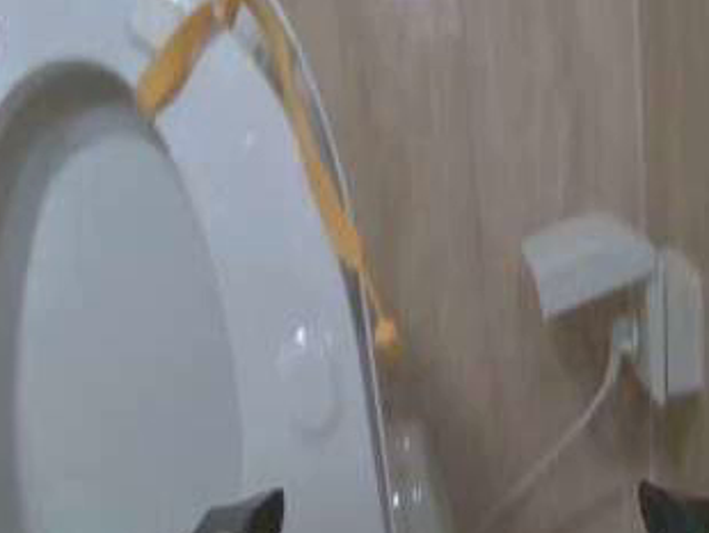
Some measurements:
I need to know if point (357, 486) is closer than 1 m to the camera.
yes
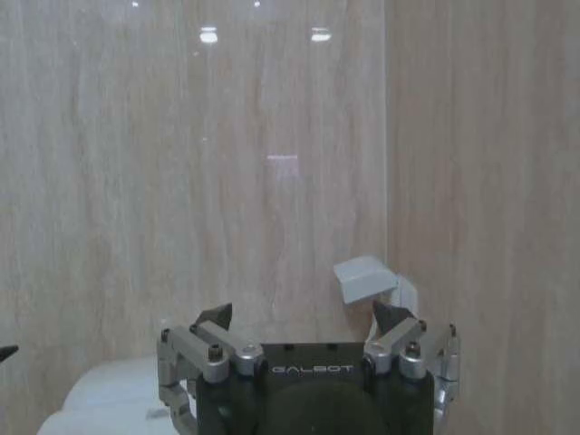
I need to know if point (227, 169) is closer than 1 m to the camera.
yes
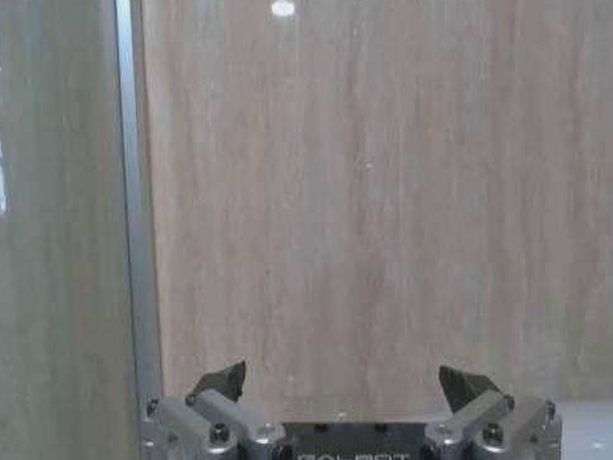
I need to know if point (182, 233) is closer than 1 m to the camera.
yes
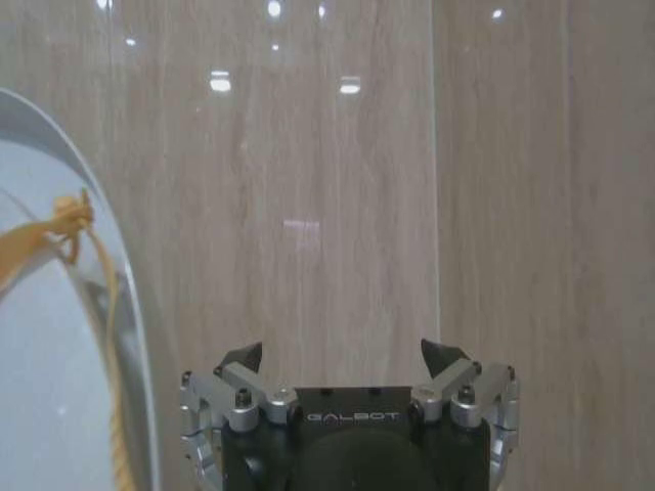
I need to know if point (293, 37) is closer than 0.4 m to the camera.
no
